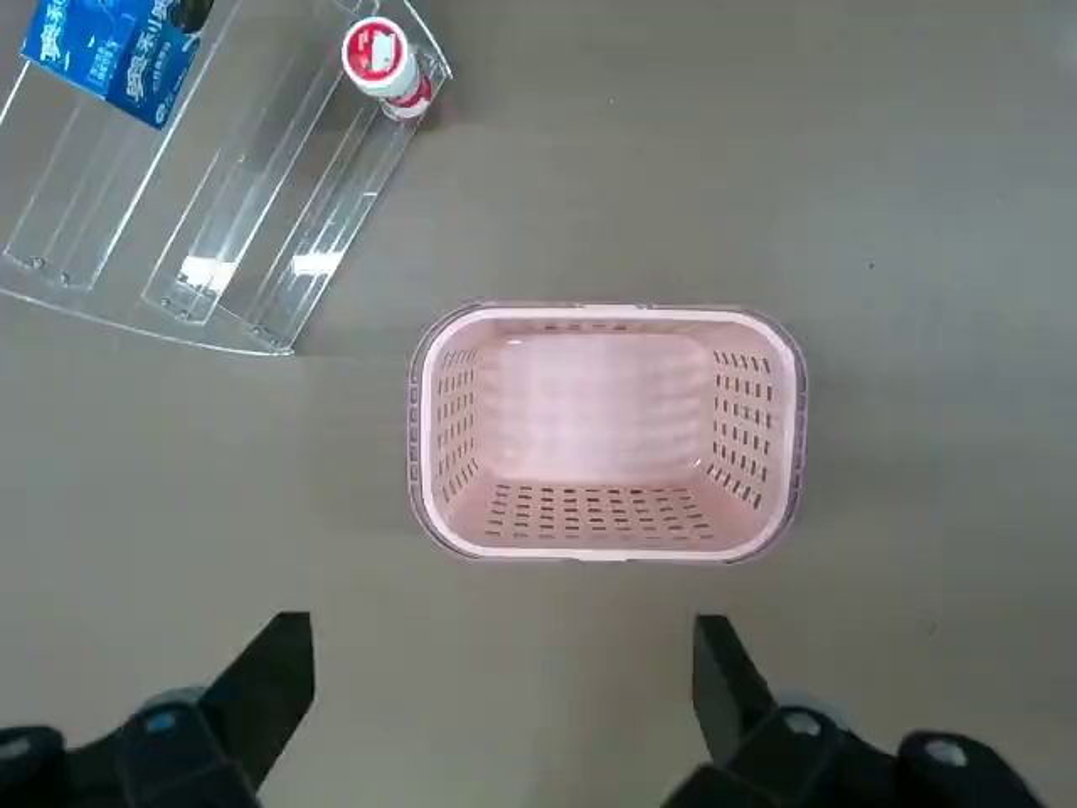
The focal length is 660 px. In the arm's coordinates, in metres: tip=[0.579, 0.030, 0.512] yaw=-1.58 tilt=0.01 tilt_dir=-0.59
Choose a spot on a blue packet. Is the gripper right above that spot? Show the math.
Blue packet: at (128, 51)
Spot straight below the gripper: (537, 405)
Offset right in the image ~ -0.238 m
Offset up in the image ~ 0.238 m
Image right, in the arm's axes = (cos(yaw), sin(yaw)) = (cos(-1.58), sin(-1.58)) = (-0.009, -1.000)
Image up, in the arm's axes = (-sin(yaw), cos(yaw)) = (1.000, -0.009)
Move = offset right * image right + offset up * image up = -0.238 * (-0.009, -1.000) + 0.238 * (1.000, -0.009) = (0.240, 0.236) m
Goal = tip + move = (0.579, 0.030) + (0.240, 0.236) = (0.819, 0.266) m
Length of the move = sqrt(0.240**2 + 0.236**2) = 0.337 m
Lined up (within 0.02 m)? 0.337 >= 0.02, so no
